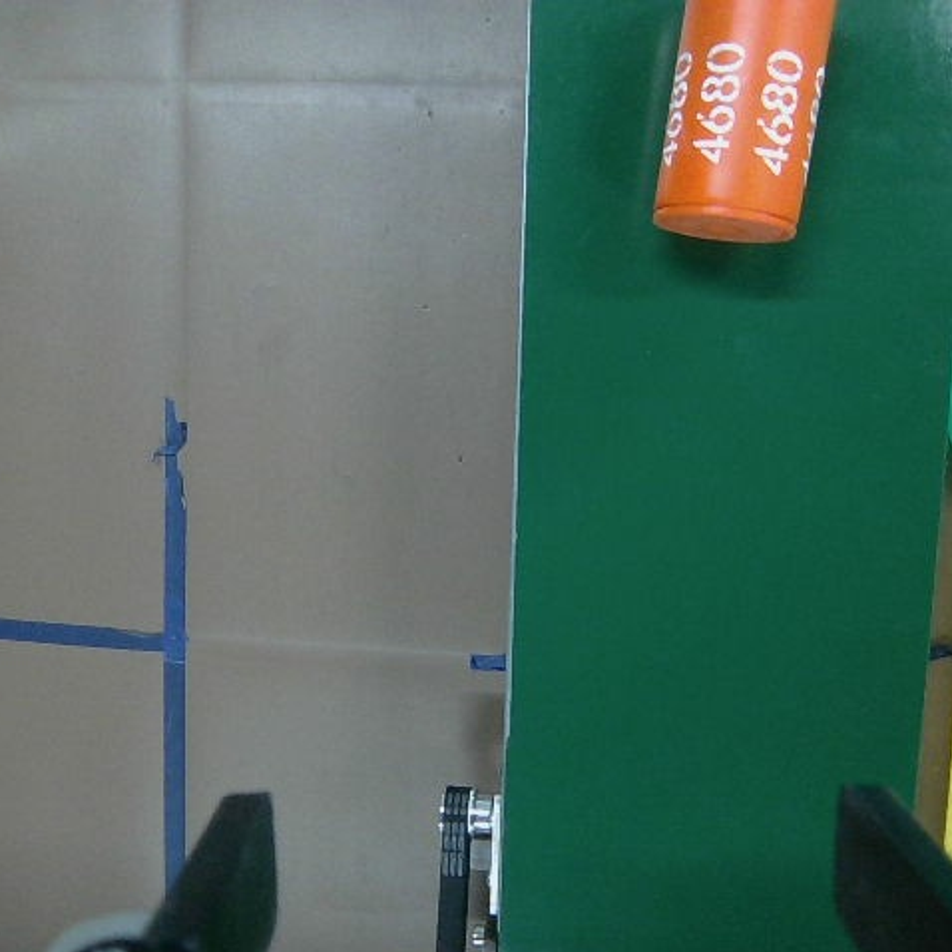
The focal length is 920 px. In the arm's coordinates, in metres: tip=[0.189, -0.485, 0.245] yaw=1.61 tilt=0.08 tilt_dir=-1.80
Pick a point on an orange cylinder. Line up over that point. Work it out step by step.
Orange cylinder: pixel (753, 54)
Spot straight below the gripper: (557, 605)
Offset right in the image ≈ 0.061 m
Offset up in the image ≈ 0.174 m
Image right, in the arm's axes = (cos(yaw), sin(yaw)) = (cos(1.61), sin(1.61)) = (-0.039, 0.999)
Image up, in the arm's axes = (-sin(yaw), cos(yaw)) = (-0.999, -0.039)
Move = offset right * image right + offset up * image up = 0.061 * (-0.039, 0.999) + 0.174 * (-0.999, -0.039) = (-0.176, 0.054) m
New position = tip + move = (0.189, -0.485) + (-0.176, 0.054) = (0.013, -0.431) m
Length of the move = sqrt((-0.176)^2 + 0.054^2) = 0.184 m
Already lined up (within 0.02 m)? 0.184 >= 0.02, so no
